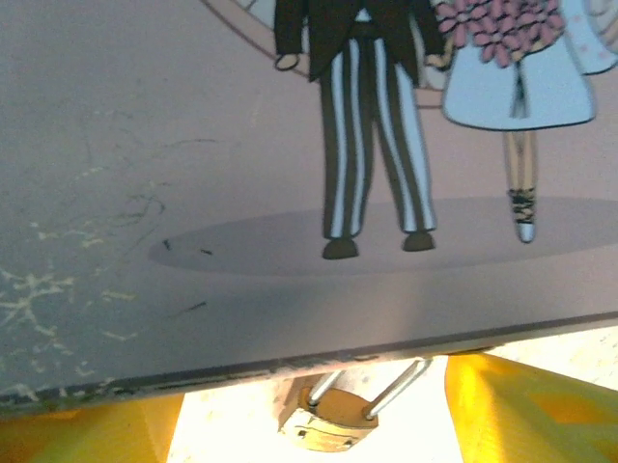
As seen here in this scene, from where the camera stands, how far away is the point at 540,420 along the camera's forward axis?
0.196 ft

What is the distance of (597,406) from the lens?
0.211 feet

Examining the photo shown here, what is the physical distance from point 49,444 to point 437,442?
0.154 meters

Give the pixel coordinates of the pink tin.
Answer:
(193, 174)

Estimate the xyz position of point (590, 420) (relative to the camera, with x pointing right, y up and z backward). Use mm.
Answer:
(49, -33, -64)

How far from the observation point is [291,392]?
0.476 ft

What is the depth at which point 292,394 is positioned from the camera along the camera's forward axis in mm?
144

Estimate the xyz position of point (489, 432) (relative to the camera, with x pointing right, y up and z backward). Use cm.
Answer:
(3.5, -3.9, -7.2)

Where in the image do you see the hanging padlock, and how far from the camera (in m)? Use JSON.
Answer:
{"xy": [323, 426], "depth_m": 0.123}

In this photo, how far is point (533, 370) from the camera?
7.6 cm

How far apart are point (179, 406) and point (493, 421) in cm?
7.1

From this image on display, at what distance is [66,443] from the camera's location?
0.054 meters

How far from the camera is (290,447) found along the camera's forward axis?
0.147m

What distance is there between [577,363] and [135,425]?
197 mm

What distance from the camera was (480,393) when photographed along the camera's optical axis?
0.075 metres
